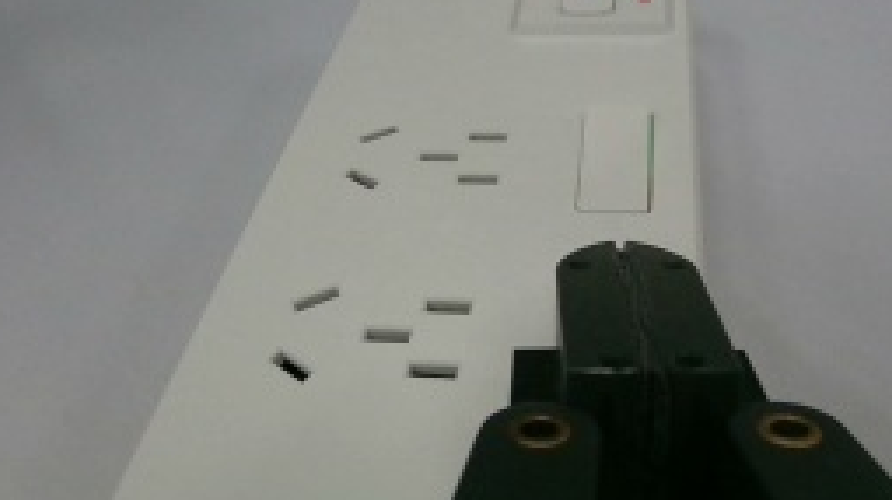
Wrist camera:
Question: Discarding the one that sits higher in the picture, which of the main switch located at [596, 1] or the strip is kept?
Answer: The strip

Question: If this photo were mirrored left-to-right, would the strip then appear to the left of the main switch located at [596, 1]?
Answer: No

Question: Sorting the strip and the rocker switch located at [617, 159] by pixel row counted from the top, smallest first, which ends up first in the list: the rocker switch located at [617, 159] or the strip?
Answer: The rocker switch

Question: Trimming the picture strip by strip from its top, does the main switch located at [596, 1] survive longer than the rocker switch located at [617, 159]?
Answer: No

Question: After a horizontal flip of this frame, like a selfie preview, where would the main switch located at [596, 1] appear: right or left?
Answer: Left

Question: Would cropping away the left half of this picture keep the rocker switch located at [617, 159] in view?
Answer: Yes

